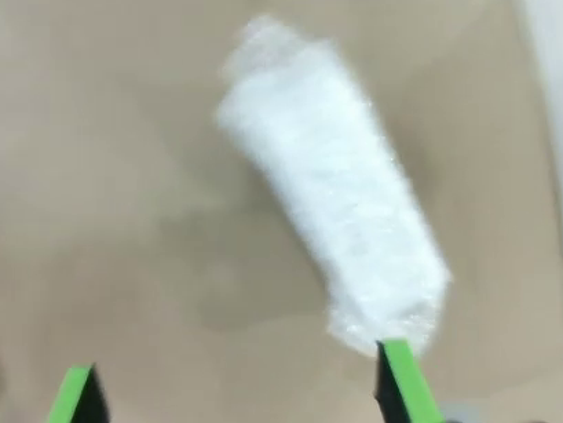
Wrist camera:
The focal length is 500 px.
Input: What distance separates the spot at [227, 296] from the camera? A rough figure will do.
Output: 33cm
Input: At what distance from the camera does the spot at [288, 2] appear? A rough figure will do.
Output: 31cm
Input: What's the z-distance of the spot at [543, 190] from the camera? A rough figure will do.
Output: 33cm
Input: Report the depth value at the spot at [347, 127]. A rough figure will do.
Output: 24cm
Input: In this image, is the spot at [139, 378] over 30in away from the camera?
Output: no
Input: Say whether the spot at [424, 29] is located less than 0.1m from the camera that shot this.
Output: no
